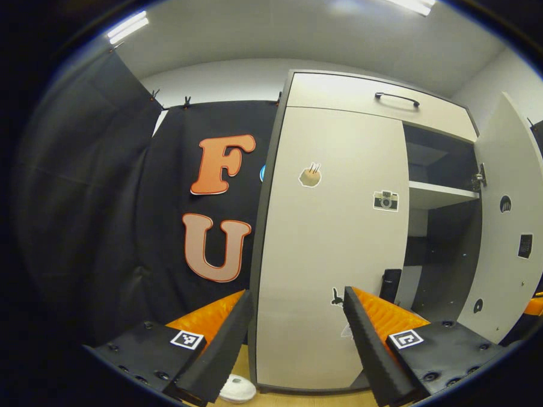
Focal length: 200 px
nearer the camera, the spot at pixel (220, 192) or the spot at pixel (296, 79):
the spot at pixel (296, 79)
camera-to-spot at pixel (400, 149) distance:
30 centimeters
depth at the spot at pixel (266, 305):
29 centimeters
